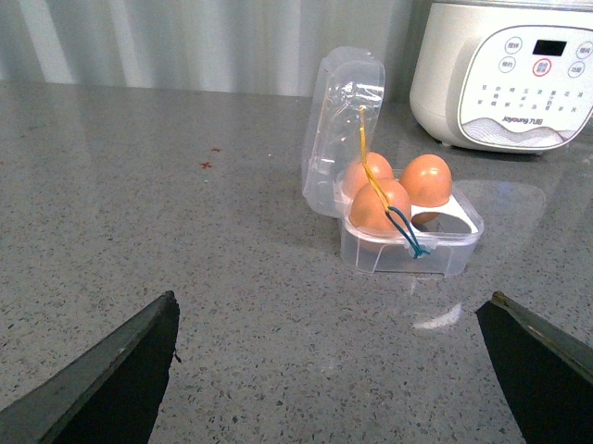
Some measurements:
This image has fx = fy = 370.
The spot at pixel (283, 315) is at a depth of 222 millimeters.
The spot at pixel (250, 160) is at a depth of 420 millimeters.
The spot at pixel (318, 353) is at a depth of 200 millimeters.
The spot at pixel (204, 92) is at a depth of 687 millimeters.
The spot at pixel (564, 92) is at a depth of 403 millimeters.
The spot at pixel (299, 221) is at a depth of 313 millimeters.
